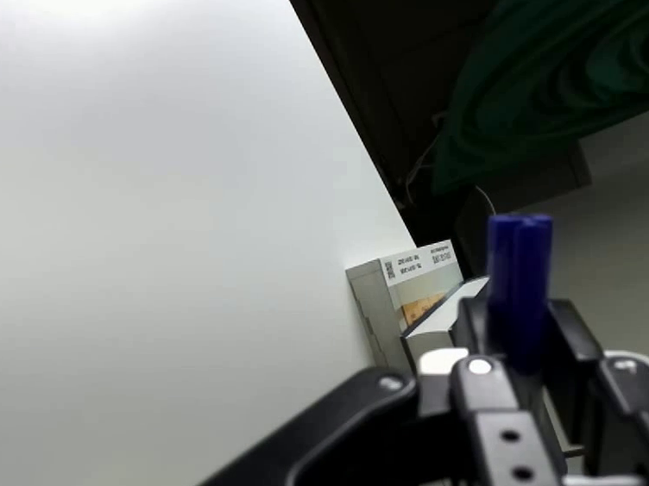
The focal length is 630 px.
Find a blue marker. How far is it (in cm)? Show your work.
Position in the image: (519, 273)
Edges: (518, 371), (520, 214)
Size in pixels = sqrt((520 - 518)^2 + (371 - 214)^2) = 157 px
Physical size: about 3.8 cm
Depth = focal length * physical size / size in pixels = 630 * 3.8 / 157 = 15.2 cm
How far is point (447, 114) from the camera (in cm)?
226.8
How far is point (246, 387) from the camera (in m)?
0.38
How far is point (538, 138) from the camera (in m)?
2.23
